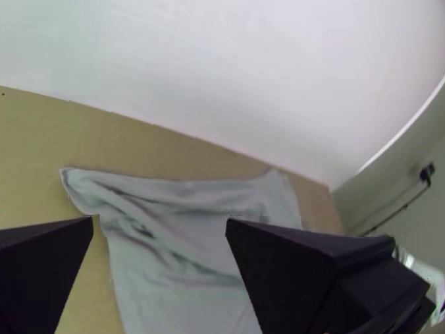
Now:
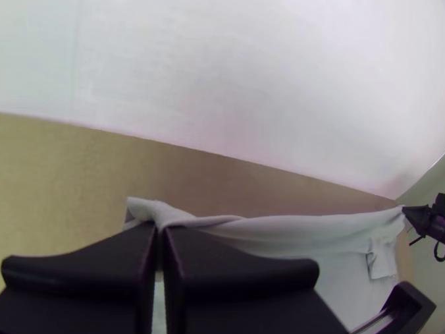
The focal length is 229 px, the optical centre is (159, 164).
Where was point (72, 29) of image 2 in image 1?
[103, 63]
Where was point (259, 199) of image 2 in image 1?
[187, 152]
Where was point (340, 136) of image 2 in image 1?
[246, 124]
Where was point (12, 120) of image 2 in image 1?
[62, 102]
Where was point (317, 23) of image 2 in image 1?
[217, 63]
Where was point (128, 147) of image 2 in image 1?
[121, 120]
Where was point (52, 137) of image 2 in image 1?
[84, 112]
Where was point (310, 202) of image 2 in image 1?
[223, 161]
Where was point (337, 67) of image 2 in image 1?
[233, 83]
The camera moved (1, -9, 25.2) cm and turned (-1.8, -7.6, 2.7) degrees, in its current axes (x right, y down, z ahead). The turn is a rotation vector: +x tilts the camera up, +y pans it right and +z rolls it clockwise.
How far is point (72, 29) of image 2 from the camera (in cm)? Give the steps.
Match in image 1: (103, 63)
Lens distortion: too large to triangulate
Depth by eye ≈ 16.2 cm
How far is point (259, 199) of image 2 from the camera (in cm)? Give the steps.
Match in image 1: (187, 152)
Lens distortion: too large to triangulate
Depth by eye ≈ 25.4 cm
